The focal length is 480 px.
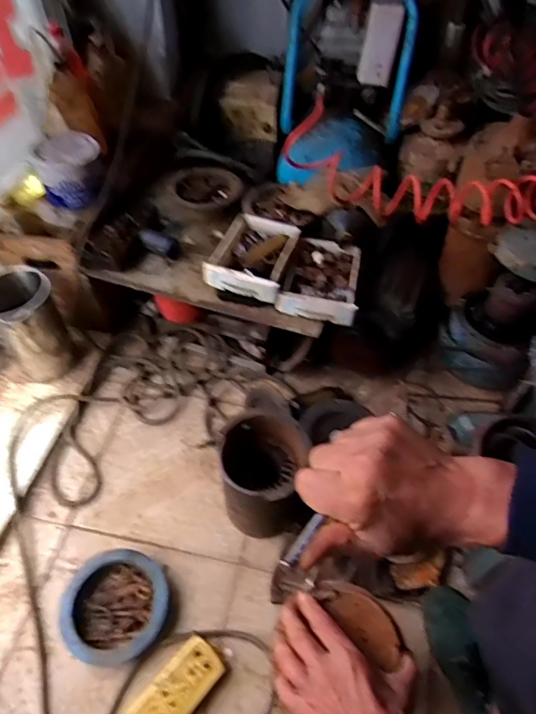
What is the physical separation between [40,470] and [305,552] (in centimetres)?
75.6

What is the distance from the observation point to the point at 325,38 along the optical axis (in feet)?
3.824

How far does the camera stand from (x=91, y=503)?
0.889 meters

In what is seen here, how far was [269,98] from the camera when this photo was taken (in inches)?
52.89

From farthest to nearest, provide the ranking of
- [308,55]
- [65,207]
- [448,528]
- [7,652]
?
[308,55] → [65,207] → [7,652] → [448,528]

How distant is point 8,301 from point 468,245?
980 millimetres

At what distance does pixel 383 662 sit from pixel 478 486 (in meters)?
0.296

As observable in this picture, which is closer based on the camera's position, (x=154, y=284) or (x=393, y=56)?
(x=154, y=284)

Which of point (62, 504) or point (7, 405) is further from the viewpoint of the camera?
point (7, 405)

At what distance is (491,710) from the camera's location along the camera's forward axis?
60.0 cm

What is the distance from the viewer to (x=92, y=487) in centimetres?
90.6

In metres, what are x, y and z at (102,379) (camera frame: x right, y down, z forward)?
(-0.365, 0.048, 1.059)

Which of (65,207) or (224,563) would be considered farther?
(65,207)

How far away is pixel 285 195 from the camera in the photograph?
106.0 centimetres

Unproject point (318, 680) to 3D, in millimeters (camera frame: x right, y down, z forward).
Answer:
(49, 319, 478)

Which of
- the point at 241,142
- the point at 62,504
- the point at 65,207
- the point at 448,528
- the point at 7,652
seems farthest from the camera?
the point at 241,142

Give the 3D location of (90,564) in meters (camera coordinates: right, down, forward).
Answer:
(-0.295, 0.346, 0.799)

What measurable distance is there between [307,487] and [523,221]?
2.542ft

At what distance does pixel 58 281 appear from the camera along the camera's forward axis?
3.338 feet

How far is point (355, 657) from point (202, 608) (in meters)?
0.363

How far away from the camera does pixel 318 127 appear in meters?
1.059

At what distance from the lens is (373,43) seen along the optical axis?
105.9 centimetres

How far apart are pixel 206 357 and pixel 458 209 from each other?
627 mm
